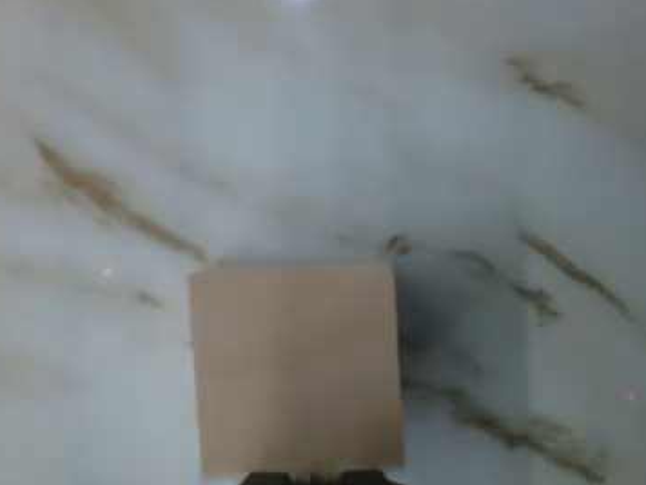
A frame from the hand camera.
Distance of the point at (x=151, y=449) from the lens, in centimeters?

23.1

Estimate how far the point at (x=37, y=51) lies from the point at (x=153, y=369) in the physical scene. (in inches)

3.7

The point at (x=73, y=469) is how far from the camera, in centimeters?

23.2

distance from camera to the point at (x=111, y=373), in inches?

9.1

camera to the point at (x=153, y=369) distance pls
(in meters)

0.231

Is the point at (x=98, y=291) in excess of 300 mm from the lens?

no

